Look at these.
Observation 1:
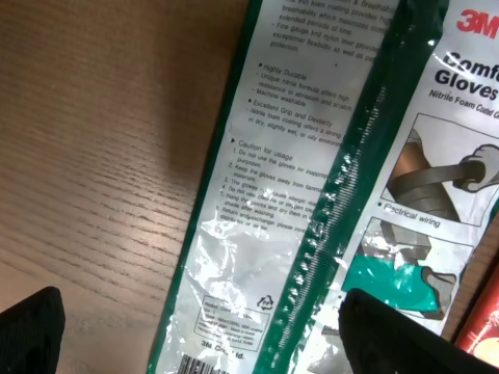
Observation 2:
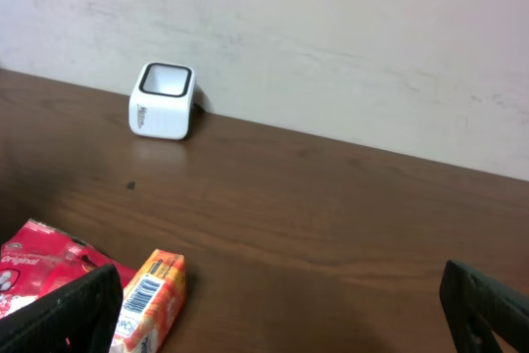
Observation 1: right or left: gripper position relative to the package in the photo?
left

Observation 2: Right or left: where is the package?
left

